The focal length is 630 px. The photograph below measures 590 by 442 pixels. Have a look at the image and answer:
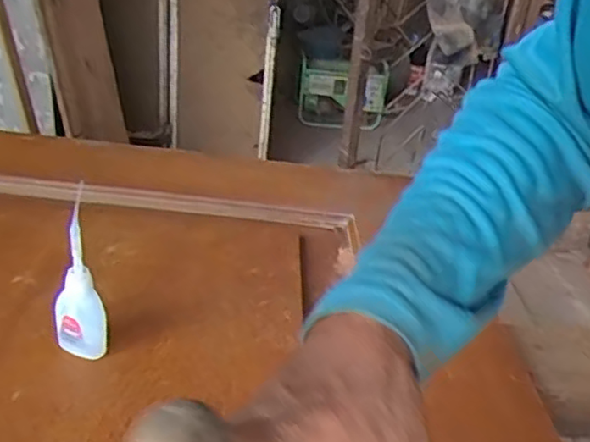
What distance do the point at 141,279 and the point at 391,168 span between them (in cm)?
167.6

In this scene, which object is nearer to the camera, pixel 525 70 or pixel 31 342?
pixel 525 70

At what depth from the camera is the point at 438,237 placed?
290 mm

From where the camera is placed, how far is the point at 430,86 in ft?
6.93

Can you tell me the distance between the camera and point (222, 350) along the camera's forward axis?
45.0 centimetres

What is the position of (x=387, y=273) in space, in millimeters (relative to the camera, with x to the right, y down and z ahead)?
(39, 22, 264)

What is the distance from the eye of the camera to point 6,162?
30.29 inches

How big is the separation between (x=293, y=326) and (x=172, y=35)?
2372 millimetres

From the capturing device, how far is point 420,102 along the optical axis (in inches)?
87.53

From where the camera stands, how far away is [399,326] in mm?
252

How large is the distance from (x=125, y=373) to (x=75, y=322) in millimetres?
48

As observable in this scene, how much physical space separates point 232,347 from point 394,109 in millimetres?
1790

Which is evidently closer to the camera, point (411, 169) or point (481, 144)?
point (481, 144)

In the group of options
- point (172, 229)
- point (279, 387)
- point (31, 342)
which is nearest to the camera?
point (279, 387)

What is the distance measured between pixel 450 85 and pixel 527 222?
1938 millimetres

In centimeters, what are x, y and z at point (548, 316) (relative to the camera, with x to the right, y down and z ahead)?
(23.0, 8.7, 57.1)

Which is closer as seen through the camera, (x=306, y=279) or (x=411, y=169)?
(x=306, y=279)

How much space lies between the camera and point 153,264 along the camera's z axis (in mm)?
532

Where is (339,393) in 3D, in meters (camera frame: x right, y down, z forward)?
(0.016, 0.061, 0.222)

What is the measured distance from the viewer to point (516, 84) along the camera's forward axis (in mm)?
351

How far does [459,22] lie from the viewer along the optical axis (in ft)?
6.33

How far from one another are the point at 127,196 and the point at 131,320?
20.6cm

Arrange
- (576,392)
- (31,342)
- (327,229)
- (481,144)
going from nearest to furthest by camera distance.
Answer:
(481,144)
(31,342)
(576,392)
(327,229)
